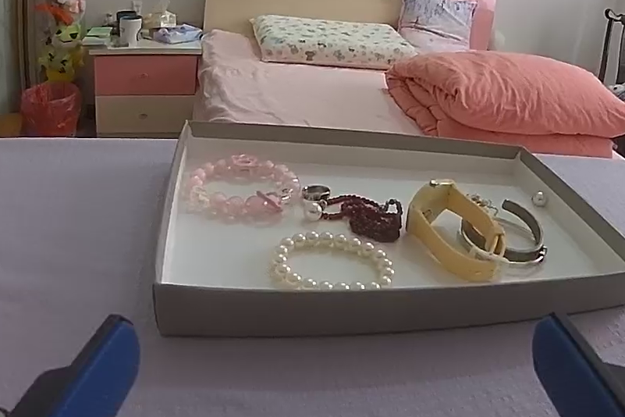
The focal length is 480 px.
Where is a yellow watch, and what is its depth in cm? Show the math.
Pixel: (441, 194)
Endpoints: (415, 192), (497, 269)
Apparent size = √((497 − 415)² + (269 − 192)²) = 112 px
True size ≈ 7.7 cm
Depth = focal length × true size ÷ apparent size = 480 × 7.7 ÷ 112 = 33.0 cm
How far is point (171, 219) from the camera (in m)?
0.278
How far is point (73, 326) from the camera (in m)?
0.215
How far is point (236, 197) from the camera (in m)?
0.336
